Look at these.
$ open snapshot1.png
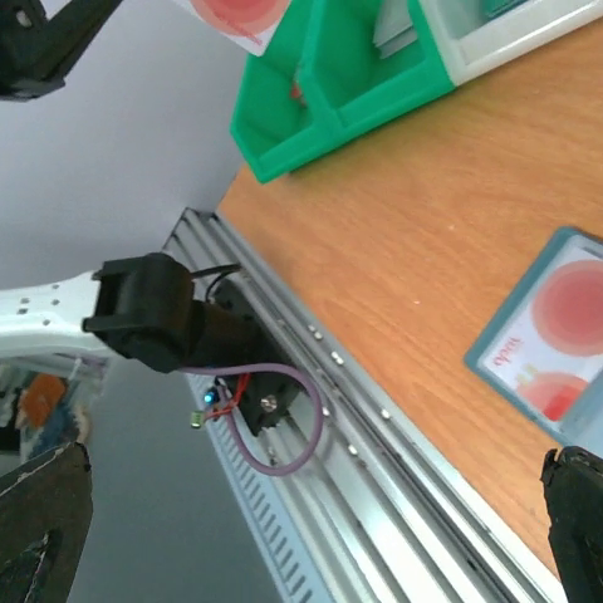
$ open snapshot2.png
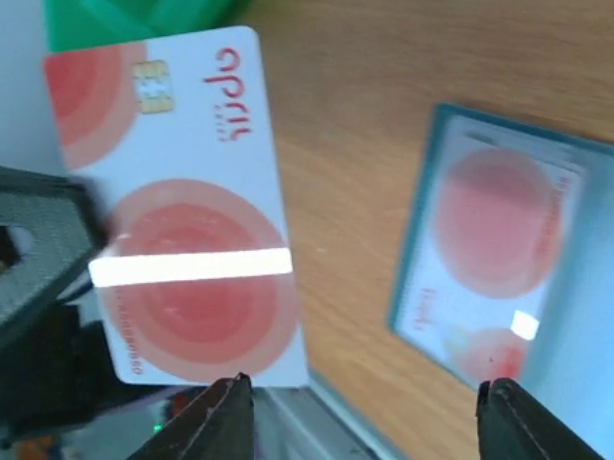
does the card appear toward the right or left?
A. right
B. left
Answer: B
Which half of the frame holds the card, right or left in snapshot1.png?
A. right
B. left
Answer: A
